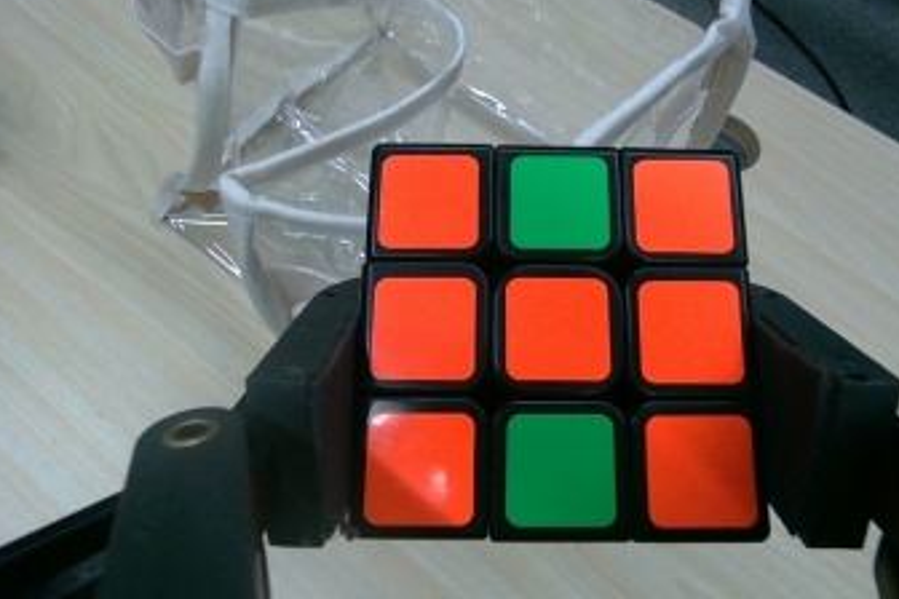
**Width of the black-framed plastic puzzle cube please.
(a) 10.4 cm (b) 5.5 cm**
(b)

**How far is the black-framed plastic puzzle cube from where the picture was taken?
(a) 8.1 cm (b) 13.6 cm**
(a)

